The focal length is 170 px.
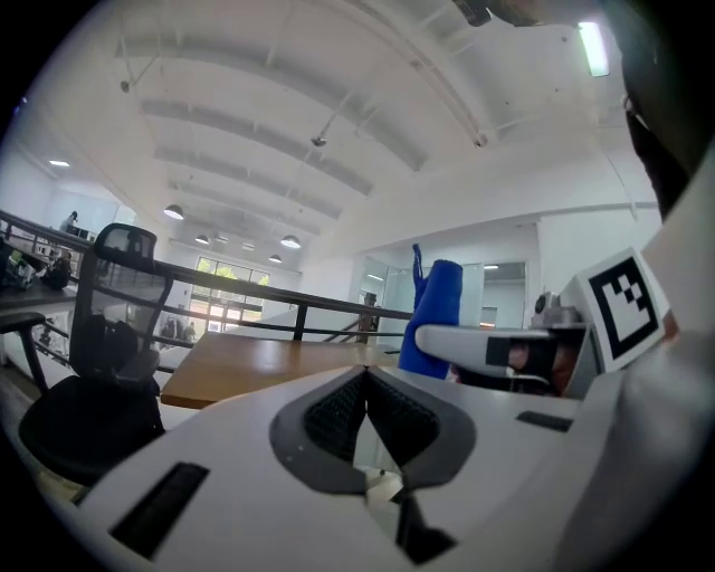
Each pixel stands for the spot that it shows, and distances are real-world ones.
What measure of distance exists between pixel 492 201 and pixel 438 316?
2.249 metres

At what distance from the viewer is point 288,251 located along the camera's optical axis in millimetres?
6503

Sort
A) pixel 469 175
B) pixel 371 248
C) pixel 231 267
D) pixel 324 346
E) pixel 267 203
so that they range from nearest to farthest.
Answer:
pixel 324 346 → pixel 469 175 → pixel 371 248 → pixel 267 203 → pixel 231 267

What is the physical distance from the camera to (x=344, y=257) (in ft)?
14.420

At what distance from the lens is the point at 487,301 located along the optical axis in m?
5.432

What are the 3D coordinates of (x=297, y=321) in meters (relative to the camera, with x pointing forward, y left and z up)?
(1.039, 0.399, -0.235)

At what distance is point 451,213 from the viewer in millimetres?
1973

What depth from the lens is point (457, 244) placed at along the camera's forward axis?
3.525 meters

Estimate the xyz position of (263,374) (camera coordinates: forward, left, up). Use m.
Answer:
(0.456, 0.306, -0.286)

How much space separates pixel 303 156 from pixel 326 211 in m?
1.877

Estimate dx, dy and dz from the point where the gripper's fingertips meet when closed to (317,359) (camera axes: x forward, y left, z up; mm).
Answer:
(623, 201, -292)

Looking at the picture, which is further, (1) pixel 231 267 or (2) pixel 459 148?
(1) pixel 231 267

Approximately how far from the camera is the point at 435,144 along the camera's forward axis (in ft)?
6.870

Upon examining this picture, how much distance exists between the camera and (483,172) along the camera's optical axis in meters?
1.647

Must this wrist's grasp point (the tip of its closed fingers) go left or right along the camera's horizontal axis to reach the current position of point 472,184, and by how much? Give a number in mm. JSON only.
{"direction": "right", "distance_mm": 1452}

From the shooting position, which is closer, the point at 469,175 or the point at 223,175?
the point at 469,175

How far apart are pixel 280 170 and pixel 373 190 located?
2236mm

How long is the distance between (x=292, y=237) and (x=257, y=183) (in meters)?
1.711

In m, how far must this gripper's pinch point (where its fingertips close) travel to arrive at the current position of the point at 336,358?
0.772

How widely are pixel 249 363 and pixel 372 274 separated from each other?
4412mm

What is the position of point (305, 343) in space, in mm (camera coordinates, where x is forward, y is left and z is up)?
(952, 323, -351)

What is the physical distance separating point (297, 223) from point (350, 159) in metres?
3.120

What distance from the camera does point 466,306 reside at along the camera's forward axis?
11.048 feet

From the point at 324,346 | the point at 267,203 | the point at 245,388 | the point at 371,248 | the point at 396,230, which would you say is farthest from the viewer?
the point at 267,203

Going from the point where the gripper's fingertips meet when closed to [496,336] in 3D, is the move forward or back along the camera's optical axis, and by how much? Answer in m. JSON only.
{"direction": "back", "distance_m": 0.020}

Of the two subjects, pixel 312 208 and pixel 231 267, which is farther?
pixel 231 267

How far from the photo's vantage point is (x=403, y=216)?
8.939ft
